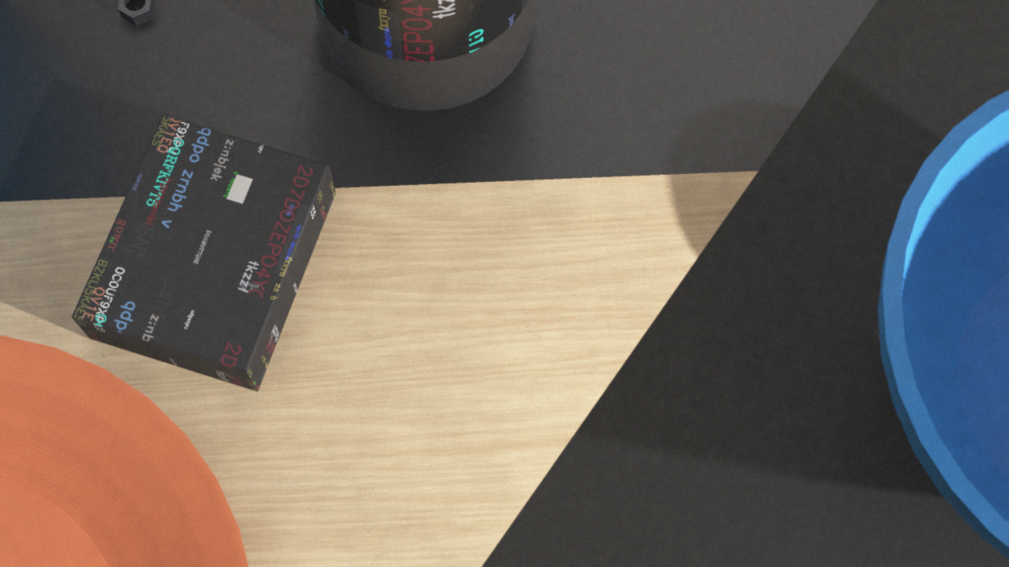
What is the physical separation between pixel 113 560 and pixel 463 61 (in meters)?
0.22

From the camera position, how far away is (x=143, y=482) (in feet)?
1.59

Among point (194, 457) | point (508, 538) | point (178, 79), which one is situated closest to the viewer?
point (508, 538)

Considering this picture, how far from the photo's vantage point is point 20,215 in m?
0.54

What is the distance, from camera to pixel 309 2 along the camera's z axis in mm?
571

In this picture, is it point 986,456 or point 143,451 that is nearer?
point 986,456

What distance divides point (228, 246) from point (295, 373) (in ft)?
0.18

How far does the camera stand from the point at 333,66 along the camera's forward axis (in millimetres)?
561

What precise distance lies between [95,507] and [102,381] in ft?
0.15

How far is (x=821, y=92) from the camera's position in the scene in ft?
0.90

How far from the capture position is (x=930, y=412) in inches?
9.39

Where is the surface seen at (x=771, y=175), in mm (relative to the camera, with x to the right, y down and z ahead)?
(52, -21, 268)

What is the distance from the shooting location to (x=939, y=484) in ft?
0.70

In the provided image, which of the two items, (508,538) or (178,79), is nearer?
(508,538)

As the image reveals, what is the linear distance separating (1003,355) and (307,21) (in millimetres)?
379

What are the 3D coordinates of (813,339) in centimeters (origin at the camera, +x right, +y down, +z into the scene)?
(5.7, 1.0, 25.6)

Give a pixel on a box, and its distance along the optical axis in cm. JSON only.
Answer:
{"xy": [206, 253], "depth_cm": 50.3}

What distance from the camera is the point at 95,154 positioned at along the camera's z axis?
1.789 feet
